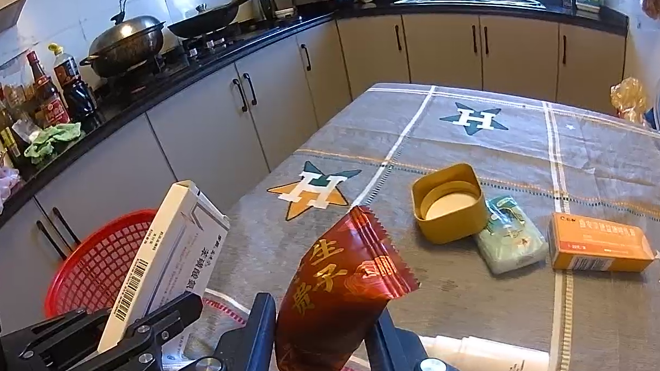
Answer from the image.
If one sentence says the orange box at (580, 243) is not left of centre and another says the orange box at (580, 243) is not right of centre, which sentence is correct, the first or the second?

the first

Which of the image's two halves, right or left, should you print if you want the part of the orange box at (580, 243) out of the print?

left

